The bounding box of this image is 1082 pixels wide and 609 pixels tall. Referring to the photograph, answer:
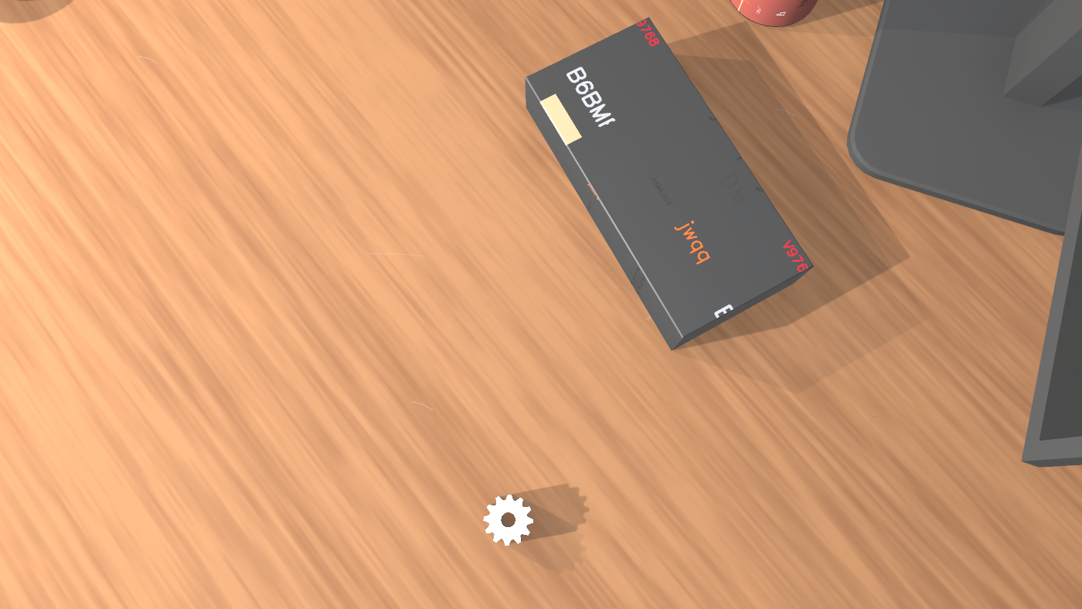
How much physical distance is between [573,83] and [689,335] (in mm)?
175

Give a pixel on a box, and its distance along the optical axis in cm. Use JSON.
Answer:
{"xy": [663, 182], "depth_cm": 46.6}

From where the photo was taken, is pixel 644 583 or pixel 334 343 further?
pixel 334 343

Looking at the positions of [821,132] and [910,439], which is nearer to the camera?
[910,439]

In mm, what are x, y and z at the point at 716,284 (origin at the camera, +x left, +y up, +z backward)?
(-104, 12, -450)

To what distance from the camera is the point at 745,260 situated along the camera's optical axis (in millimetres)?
454

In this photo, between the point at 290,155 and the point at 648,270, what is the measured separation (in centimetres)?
25.4

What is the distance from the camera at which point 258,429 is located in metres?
0.469

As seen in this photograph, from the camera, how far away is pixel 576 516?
45.7cm

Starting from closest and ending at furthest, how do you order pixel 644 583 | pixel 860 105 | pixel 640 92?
pixel 644 583, pixel 640 92, pixel 860 105

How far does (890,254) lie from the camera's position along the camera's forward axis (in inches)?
19.57

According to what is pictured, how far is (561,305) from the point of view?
1.602ft

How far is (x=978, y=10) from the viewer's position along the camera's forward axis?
53.0cm

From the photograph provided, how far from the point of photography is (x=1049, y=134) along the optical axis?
1.664 ft

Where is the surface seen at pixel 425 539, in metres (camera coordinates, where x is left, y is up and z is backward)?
(0.069, -0.140, -0.453)

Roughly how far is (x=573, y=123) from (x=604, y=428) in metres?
0.191

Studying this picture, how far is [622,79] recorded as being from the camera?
0.483 m

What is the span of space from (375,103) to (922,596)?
46.4cm
